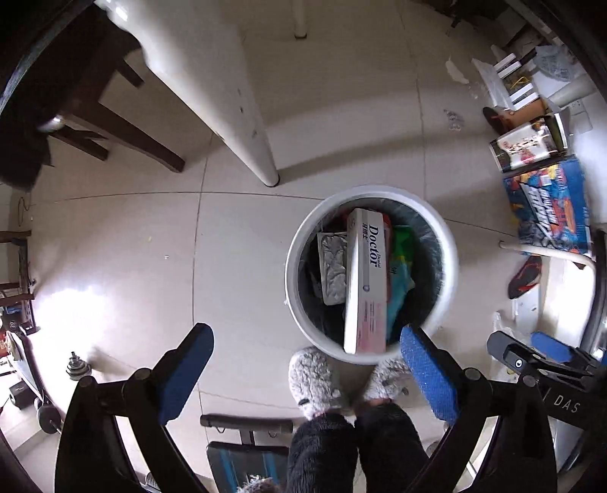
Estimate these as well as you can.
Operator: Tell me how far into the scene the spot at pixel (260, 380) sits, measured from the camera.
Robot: 57.0 cm
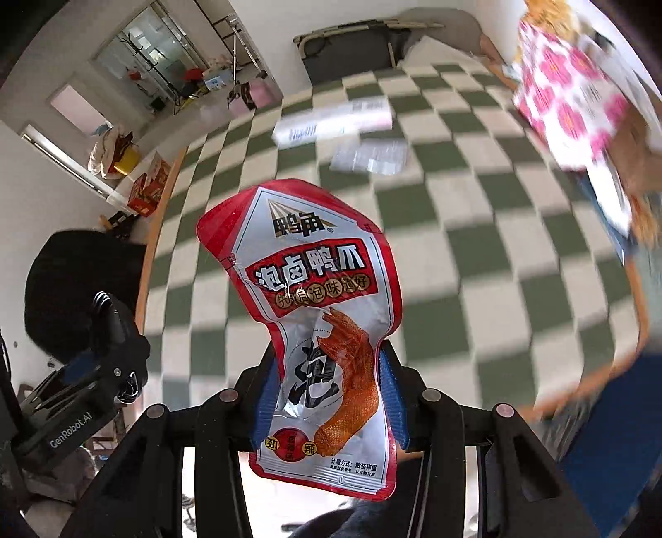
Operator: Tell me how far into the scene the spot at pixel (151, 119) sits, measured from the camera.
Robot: 283.3 cm
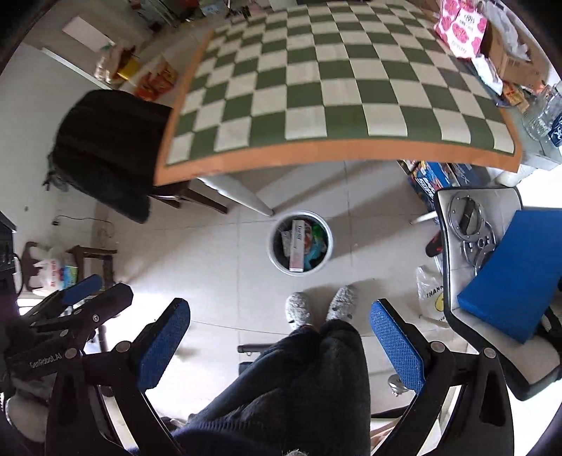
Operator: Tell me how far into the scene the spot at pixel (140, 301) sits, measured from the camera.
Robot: 134.4 cm
